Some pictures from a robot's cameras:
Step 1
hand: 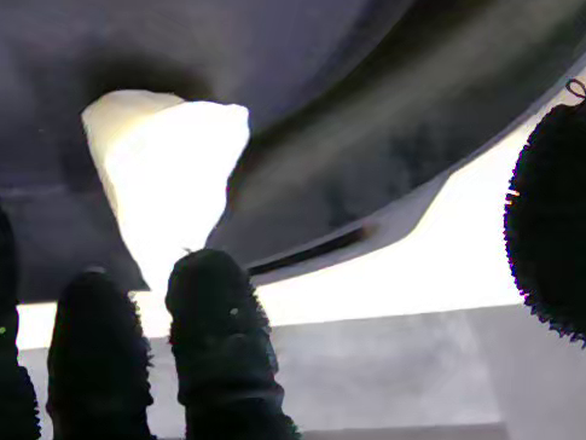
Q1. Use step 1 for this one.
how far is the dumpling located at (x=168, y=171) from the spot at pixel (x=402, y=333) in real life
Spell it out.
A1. Thirteen inches

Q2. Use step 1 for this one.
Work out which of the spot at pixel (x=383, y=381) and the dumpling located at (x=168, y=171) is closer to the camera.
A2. The dumpling located at (x=168, y=171)

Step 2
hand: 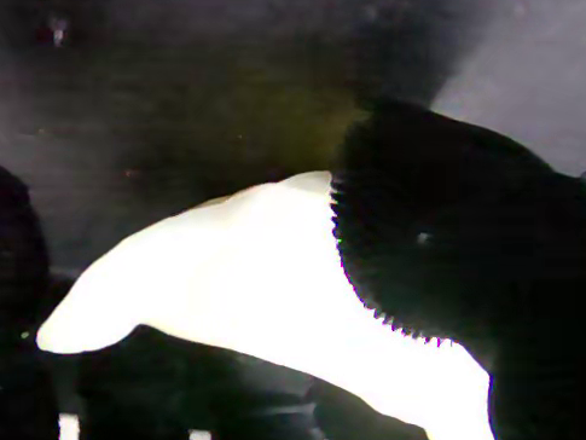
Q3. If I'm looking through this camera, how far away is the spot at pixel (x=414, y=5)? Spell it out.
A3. Three inches

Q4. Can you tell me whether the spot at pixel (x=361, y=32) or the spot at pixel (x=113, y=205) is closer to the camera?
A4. The spot at pixel (x=361, y=32)

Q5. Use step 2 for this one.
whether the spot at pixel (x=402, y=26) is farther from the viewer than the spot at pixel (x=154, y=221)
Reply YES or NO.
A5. NO

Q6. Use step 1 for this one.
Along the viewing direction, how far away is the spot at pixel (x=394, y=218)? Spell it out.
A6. Seven inches

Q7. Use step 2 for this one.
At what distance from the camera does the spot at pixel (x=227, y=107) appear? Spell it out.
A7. Four inches

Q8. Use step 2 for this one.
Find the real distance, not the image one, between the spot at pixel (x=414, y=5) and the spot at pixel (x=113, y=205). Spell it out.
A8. Three inches

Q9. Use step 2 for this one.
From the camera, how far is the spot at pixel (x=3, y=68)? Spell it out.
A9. Three inches

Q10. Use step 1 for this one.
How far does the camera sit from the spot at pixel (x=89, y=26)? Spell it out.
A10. Five inches

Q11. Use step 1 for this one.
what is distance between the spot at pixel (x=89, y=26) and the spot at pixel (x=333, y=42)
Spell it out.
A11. Two inches

